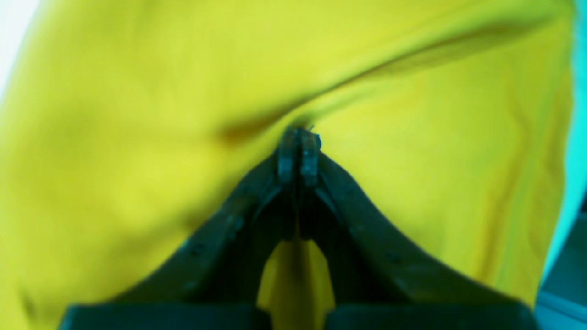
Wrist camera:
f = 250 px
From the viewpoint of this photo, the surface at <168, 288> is five centimetres away.
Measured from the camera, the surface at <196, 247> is six centimetres away.
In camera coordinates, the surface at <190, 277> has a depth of five centimetres.
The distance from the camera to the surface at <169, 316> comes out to four centimetres.
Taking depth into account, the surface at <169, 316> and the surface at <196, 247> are two centimetres apart.
